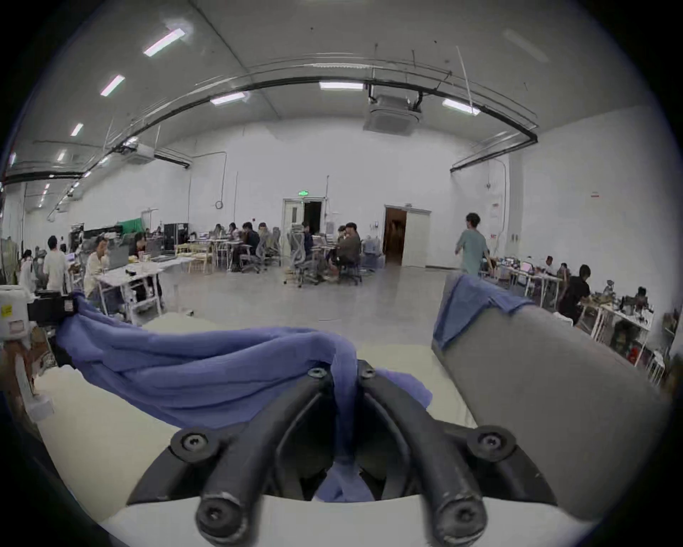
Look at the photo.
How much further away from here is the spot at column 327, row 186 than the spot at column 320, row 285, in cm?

235cm

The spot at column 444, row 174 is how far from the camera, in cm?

614cm

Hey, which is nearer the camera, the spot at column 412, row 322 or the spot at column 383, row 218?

The spot at column 412, row 322

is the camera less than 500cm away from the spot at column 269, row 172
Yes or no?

No

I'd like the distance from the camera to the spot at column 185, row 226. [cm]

659cm

